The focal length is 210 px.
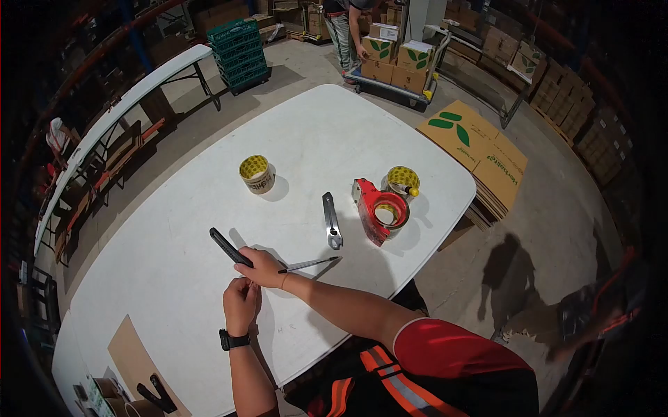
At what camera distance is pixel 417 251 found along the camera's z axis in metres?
0.47

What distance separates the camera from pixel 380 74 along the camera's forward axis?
179.9 cm

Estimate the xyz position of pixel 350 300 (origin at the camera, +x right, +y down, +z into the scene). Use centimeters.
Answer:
(3.9, 16.7, 37.3)

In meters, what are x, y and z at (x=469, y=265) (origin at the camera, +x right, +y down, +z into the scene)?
(0.943, 0.363, 1.183)

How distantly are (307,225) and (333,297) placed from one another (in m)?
0.19

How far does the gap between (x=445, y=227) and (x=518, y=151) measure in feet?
2.30

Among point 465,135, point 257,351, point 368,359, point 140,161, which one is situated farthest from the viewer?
point 140,161

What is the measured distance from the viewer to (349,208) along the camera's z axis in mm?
531

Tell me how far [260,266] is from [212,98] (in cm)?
251.8

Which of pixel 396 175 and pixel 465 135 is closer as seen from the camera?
pixel 396 175

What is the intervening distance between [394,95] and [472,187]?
5.721 ft

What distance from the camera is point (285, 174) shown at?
58.6 cm

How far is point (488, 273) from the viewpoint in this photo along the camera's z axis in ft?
3.67

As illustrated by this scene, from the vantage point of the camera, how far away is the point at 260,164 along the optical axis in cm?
56.4

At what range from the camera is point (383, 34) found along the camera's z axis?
57.92 inches

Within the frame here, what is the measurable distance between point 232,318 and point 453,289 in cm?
126.8

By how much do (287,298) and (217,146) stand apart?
1.865 feet

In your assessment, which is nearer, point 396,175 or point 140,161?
point 396,175

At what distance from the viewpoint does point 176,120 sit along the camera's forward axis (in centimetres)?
192.7

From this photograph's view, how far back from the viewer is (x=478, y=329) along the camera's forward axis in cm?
93.4

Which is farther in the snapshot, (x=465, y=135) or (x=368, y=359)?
(x=465, y=135)

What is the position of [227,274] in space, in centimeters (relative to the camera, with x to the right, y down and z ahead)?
(-25.4, 15.8, 47.1)

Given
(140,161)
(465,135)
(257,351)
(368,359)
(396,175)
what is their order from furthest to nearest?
(140,161) → (465,135) → (396,175) → (257,351) → (368,359)
